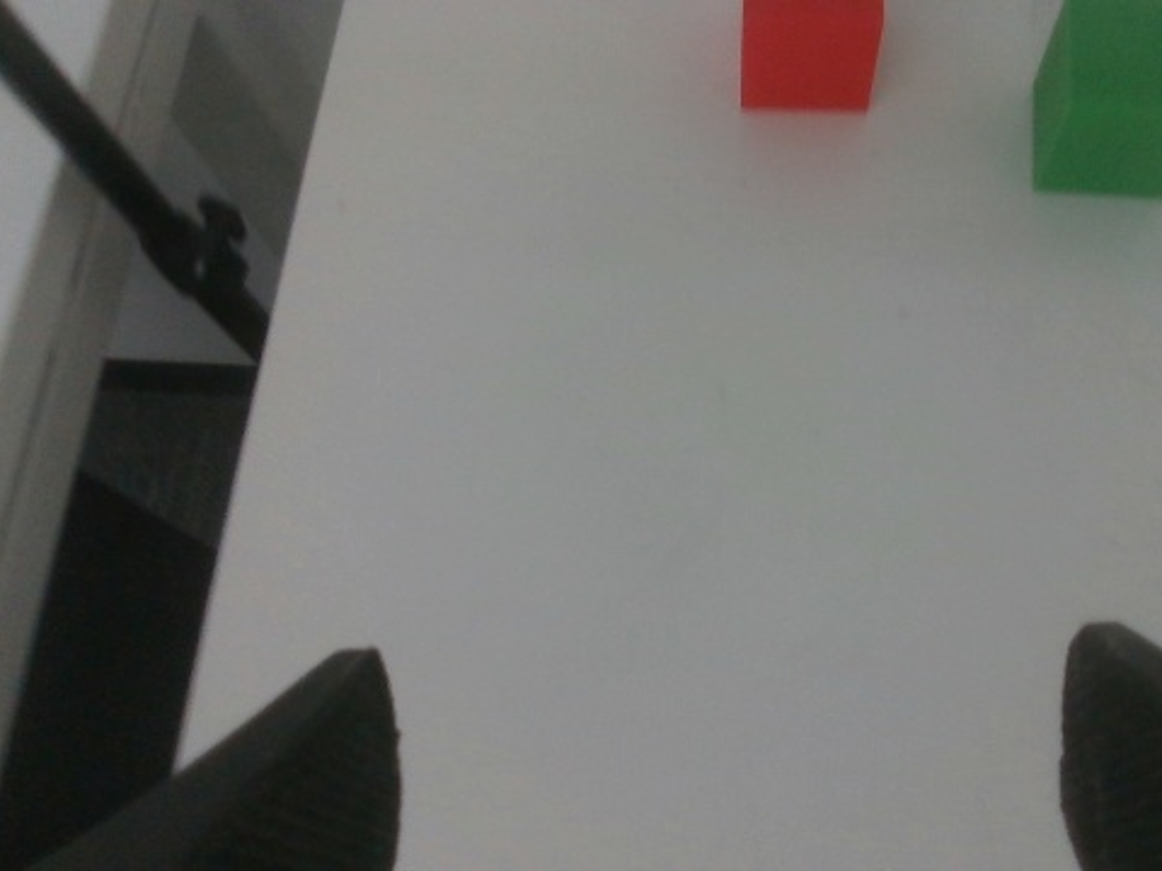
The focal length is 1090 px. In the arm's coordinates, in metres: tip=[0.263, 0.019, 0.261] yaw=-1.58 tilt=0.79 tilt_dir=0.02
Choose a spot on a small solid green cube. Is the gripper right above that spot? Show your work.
Small solid green cube: at (1122, 95)
Spot straight below the gripper: (767, 835)
Gap right in the image ≈ 0.133 m
Gap up in the image ≈ 0.226 m
Image right, in the arm's axes = (cos(yaw), sin(yaw)) = (cos(-1.58), sin(-1.58)) = (-0.009, -1.000)
Image up, in the arm's axes = (-sin(yaw), cos(yaw)) = (1.000, -0.009)
Move = gap right * image right + gap up * image up = 0.133 * (-0.009, -1.000) + 0.226 * (1.000, -0.009) = (0.225, -0.135) m
Target = tip + move = (0.263, 0.019) + (0.225, -0.135) = (0.488, -0.116) m
Length of the move = sqrt(0.225^2 + (-0.135)^2) = 0.262 m
Lined up (within 0.02 m)? 0.262 >= 0.02, so no
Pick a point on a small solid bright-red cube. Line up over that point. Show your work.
Small solid bright-red cube: at (812, 52)
Spot straight below the gripper: (767, 835)
Gap right in the image ≈ 0.034 m
Gap up in the image ≈ 0.271 m
Image right, in the arm's axes = (cos(yaw), sin(yaw)) = (cos(-1.58), sin(-1.58)) = (-0.009, -1.000)
Image up, in the arm's axes = (-sin(yaw), cos(yaw)) = (1.000, -0.009)
Move = gap right * image right + gap up * image up = 0.034 * (-0.009, -1.000) + 0.271 * (1.000, -0.009) = (0.271, -0.036) m
Target = tip + move = (0.263, 0.019) + (0.271, -0.036) = (0.534, -0.017) m
Length of the move = sqrt(0.271^2 + (-0.036)^2) = 0.273 m
Lined up before moving (within 0.02 m)? 0.273 >= 0.02, so no
